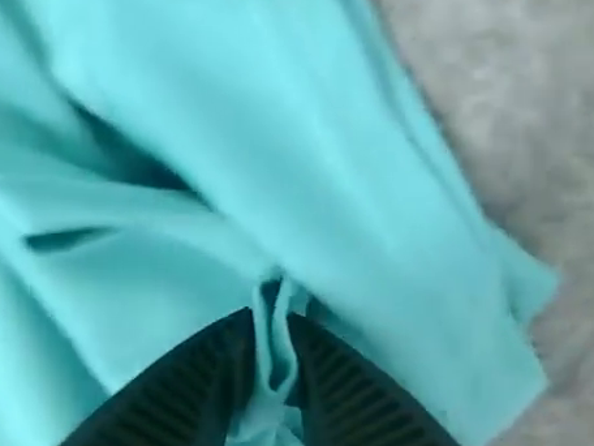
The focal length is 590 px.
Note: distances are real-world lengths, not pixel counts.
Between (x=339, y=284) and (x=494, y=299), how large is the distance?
0.122ft

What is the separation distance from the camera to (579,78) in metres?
0.134

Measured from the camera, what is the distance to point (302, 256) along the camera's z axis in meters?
0.125

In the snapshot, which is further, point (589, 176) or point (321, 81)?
point (589, 176)

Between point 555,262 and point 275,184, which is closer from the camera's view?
point 275,184

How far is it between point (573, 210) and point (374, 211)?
55mm

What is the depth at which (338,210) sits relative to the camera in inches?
4.93

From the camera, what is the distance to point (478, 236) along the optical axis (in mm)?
130

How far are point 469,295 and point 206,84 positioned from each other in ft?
0.242

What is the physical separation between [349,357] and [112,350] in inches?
2.12

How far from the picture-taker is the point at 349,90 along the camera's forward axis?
0.120 m

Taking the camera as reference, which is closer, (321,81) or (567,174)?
(321,81)

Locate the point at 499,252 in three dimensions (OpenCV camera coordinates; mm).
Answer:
(47, 7, 134)

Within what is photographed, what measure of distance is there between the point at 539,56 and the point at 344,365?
81 mm

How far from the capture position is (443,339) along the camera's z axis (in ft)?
0.443

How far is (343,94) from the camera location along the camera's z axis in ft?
0.393

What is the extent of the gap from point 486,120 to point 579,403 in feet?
0.285

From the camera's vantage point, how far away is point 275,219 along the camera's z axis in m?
0.124

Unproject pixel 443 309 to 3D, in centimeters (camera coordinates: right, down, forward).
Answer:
(3.3, 2.0, 13.3)

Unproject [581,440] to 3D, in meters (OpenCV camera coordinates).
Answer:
(0.082, 0.063, 0.167)

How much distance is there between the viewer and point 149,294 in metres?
0.130
